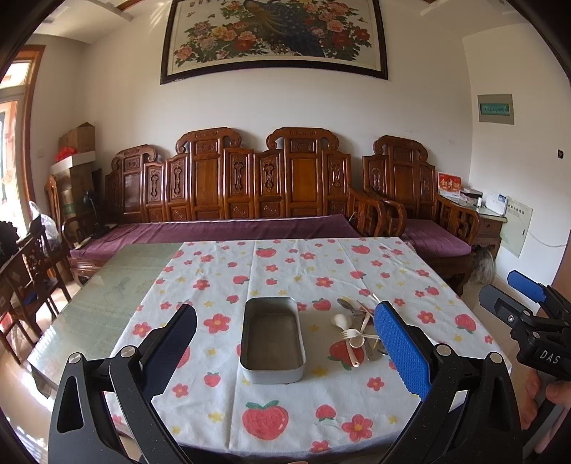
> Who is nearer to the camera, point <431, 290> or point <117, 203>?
point <431, 290>
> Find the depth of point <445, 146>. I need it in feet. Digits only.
4.7
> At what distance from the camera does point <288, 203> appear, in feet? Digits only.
5.1
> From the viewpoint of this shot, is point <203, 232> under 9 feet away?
Yes.
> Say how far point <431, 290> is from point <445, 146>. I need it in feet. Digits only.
5.3
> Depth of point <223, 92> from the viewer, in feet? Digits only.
4.3
